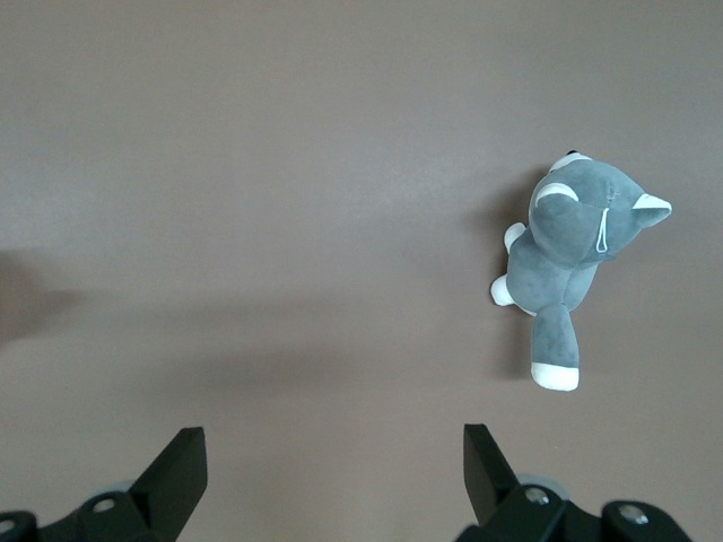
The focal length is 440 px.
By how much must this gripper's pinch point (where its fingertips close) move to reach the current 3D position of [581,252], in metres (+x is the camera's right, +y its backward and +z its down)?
(0.241, -0.298, -0.081)

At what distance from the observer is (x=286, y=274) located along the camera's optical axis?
585 millimetres

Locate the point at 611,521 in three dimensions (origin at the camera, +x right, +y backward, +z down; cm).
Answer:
(5.4, -9.4, 5.4)

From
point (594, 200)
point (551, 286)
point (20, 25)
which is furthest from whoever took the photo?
point (20, 25)

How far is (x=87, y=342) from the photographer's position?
58.3cm

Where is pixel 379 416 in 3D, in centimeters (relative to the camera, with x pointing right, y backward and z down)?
(2.0, -60.8, 20.0)

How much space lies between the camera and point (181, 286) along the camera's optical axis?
1.905ft

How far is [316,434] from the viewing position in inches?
23.91

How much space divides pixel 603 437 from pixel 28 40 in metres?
0.933

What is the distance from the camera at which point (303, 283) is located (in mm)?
587

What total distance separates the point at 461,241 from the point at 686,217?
1.031 ft

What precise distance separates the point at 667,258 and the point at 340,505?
0.574 m

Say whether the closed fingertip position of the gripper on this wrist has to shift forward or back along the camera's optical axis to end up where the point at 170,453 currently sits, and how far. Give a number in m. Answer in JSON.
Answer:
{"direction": "back", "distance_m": 0.034}

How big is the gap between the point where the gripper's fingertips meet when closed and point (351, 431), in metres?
0.474

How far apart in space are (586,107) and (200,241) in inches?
21.38

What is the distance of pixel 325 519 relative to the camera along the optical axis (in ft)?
2.034

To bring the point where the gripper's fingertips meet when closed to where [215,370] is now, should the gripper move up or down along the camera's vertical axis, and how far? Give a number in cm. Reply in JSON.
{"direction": "down", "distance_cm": 7.4}

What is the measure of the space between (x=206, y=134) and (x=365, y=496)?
541 millimetres

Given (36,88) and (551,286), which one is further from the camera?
(36,88)

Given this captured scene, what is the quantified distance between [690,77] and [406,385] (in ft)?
1.850

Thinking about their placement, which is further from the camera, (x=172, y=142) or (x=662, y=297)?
(x=662, y=297)

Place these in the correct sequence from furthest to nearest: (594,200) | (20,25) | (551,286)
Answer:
(20,25) > (551,286) > (594,200)

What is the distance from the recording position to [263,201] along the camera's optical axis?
0.574 metres

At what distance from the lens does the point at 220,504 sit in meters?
0.612

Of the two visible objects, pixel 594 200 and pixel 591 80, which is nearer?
pixel 594 200

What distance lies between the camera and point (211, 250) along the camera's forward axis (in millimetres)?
577

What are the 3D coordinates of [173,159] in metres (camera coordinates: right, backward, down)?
(-0.248, -0.565, -0.147)
